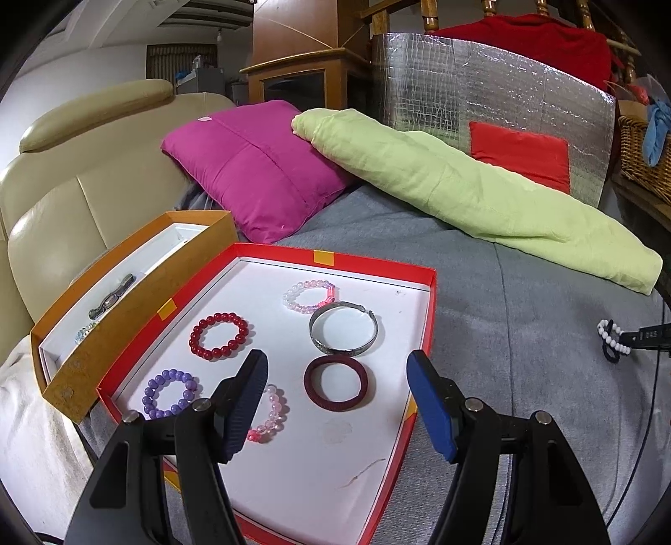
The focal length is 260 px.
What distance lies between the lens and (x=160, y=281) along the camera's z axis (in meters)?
0.26

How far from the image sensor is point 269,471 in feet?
0.46

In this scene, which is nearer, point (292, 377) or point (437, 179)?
point (292, 377)

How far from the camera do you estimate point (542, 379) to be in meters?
0.18

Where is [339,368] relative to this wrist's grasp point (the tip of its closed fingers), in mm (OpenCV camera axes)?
(4, 31, 73)

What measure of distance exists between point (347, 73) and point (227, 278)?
831mm

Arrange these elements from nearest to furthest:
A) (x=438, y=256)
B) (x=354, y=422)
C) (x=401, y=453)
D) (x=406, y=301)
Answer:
(x=401, y=453) < (x=354, y=422) < (x=406, y=301) < (x=438, y=256)

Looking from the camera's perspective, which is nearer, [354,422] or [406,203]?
[354,422]

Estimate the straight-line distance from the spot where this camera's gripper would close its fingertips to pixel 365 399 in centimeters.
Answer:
7.5

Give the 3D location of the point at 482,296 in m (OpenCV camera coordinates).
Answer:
(0.181, 0.010, 0.280)

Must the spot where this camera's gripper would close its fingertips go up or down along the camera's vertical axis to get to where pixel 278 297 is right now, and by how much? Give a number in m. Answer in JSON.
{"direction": "up", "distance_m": 0.024}

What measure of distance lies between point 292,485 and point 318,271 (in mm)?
231

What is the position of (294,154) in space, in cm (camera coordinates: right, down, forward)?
(-7.5, -24.6, 42.7)

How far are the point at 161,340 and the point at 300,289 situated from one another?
17.3 centimetres

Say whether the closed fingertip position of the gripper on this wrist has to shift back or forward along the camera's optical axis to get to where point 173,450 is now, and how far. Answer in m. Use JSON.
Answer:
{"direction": "back", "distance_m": 0.072}

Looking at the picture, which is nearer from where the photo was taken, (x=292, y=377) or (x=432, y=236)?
(x=292, y=377)

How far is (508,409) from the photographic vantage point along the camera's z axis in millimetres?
163

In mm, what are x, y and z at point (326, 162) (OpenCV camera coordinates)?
(-17, -242, 454)

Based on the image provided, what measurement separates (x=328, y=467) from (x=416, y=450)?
6.3 centimetres

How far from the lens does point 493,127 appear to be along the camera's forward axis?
66.7 cm

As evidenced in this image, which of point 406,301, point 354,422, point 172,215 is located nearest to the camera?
point 354,422

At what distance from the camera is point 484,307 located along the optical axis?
26.5 cm

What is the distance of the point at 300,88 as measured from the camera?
730 millimetres

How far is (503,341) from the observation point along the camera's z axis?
0.735ft

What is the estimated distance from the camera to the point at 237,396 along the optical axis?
0.258ft

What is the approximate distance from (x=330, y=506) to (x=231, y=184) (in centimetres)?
44.6

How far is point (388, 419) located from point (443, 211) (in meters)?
0.35
